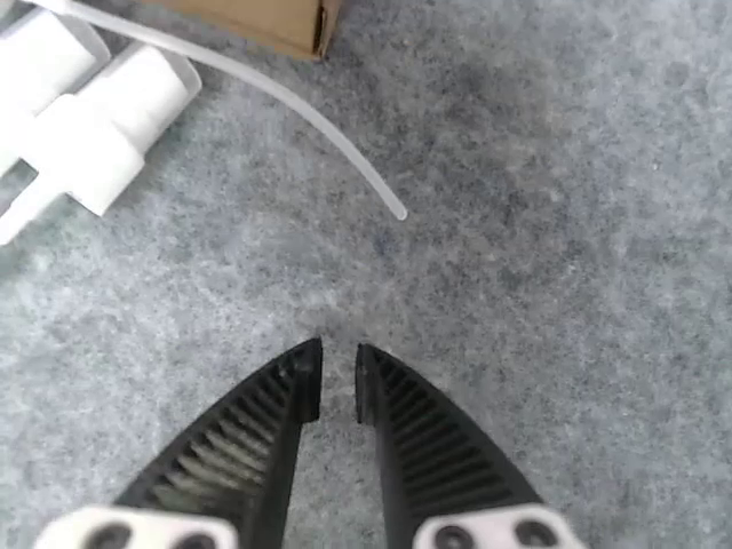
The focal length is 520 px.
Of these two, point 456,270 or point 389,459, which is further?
point 456,270

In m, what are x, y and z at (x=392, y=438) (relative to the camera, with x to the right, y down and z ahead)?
(0.006, 0.031, 0.098)

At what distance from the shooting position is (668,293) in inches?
5.98

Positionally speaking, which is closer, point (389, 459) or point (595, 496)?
point (389, 459)

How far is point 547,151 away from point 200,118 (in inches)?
3.82

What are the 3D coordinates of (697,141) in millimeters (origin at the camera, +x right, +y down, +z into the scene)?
(100, -39, 156)

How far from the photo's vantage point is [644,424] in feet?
0.49

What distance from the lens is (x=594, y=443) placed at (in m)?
0.15

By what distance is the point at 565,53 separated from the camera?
15.2 cm

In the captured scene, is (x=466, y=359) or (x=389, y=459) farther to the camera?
(x=466, y=359)

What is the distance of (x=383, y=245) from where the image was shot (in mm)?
142

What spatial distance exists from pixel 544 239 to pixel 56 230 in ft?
0.43

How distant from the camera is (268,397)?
107 mm

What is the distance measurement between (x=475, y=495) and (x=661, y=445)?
3.74 inches

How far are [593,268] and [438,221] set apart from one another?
4.7 centimetres

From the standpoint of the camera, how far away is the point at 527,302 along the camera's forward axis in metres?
0.15

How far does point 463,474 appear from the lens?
0.09 meters

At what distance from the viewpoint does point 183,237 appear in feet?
0.45

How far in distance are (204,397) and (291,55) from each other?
0.10 meters

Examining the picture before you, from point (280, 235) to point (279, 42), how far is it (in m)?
0.05

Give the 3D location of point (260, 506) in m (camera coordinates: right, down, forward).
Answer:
(-0.016, 0.037, 0.082)
